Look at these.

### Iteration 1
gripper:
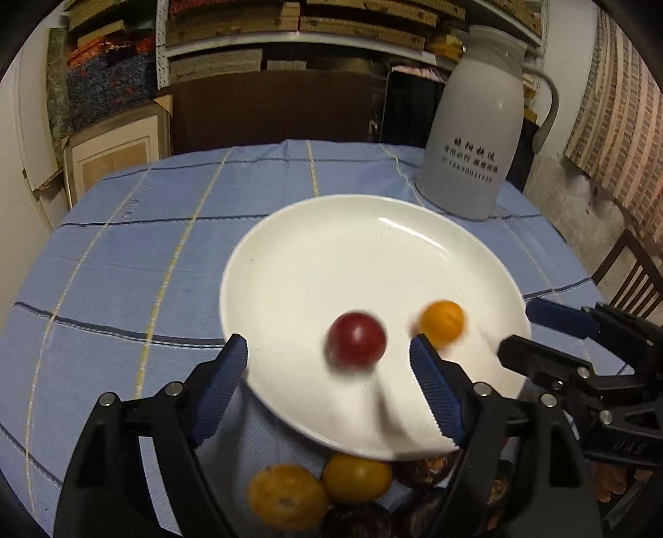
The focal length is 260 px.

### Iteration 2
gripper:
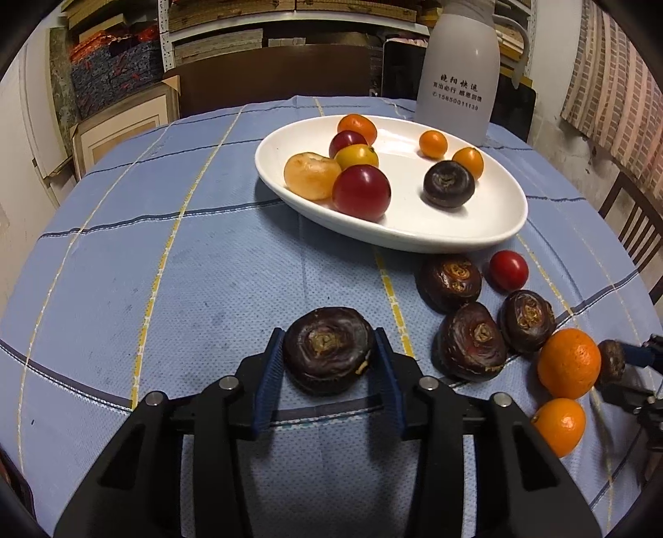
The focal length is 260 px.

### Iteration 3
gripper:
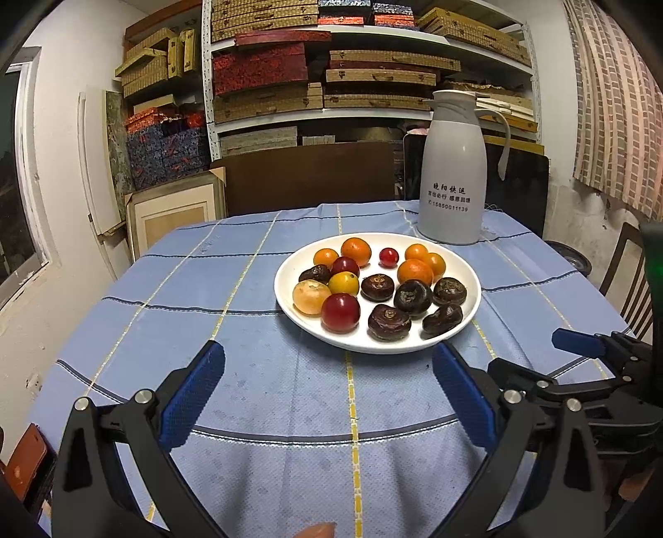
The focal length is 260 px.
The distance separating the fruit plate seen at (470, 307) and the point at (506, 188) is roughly 1319 millimeters.
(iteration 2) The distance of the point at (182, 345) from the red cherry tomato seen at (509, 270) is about 210 millimeters.
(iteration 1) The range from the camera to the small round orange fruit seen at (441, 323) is 159 millimeters.
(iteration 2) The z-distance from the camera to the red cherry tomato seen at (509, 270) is 141 millimeters.
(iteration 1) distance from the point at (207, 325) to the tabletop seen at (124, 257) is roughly 155 millimeters
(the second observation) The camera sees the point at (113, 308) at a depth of 135 millimeters.
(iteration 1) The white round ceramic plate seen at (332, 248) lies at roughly 246 millimeters from the camera.
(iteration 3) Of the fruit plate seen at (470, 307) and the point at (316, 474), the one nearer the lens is the point at (316, 474).
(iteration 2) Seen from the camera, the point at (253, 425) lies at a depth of 64 millimeters.
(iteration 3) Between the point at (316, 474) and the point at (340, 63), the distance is 1391 millimeters.
